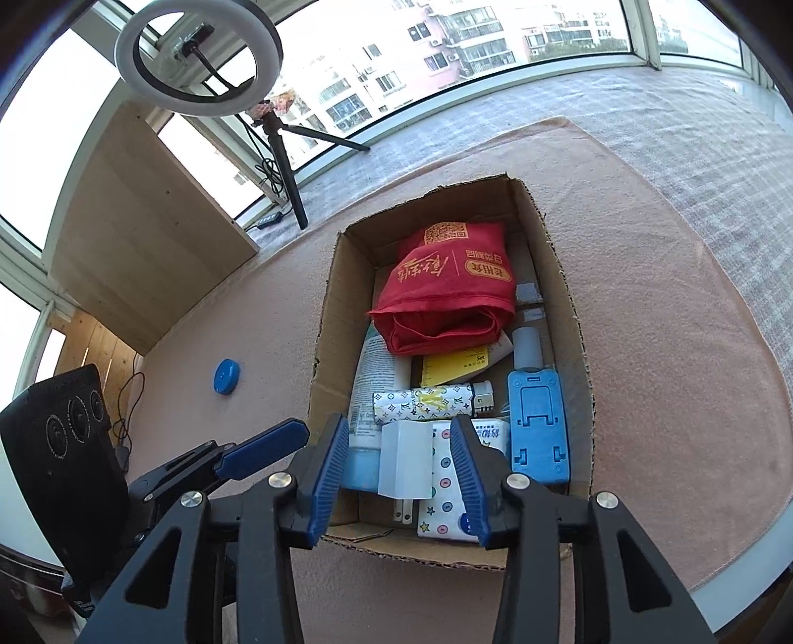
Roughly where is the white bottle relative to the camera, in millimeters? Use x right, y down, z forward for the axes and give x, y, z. (-12, 19, 226)
